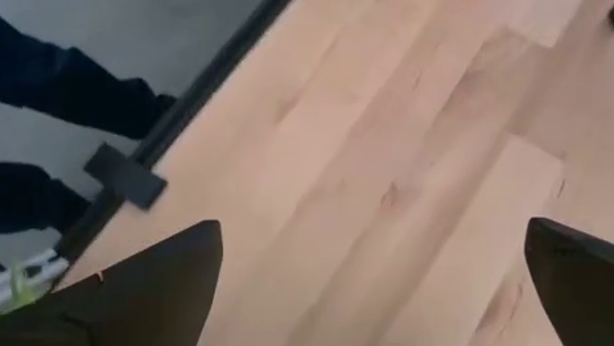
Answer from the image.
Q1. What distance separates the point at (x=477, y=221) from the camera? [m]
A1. Roughly 0.279 meters.

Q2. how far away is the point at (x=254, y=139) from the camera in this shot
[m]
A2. Roughly 0.319 meters.

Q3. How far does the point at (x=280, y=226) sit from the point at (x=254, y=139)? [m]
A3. Roughly 0.069 meters.

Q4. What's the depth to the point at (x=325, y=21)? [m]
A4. Roughly 0.343 meters.

